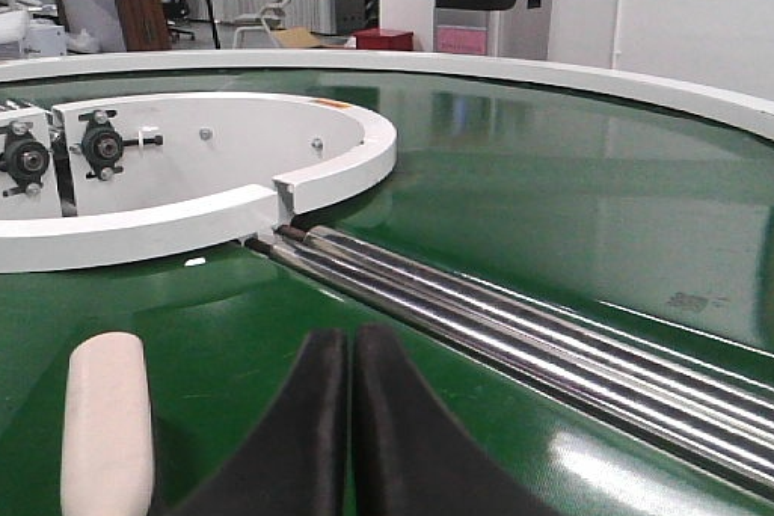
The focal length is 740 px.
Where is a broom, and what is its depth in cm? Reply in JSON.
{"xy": [106, 445], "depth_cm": 32.2}
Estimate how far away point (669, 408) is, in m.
0.435
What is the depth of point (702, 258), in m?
0.640
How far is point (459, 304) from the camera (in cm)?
56.7
